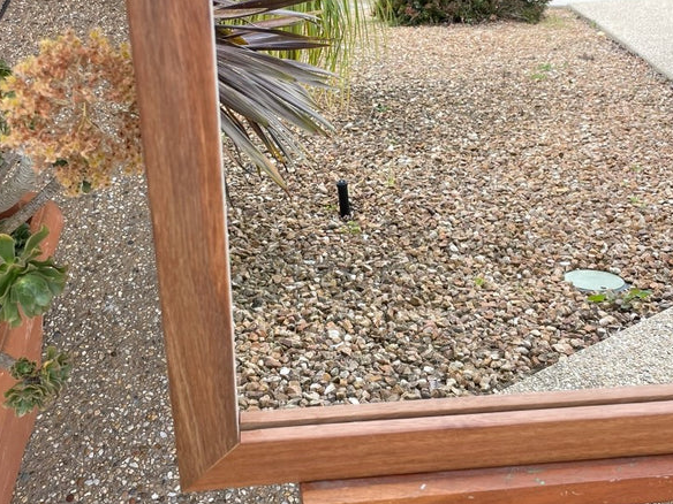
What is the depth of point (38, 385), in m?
1.104
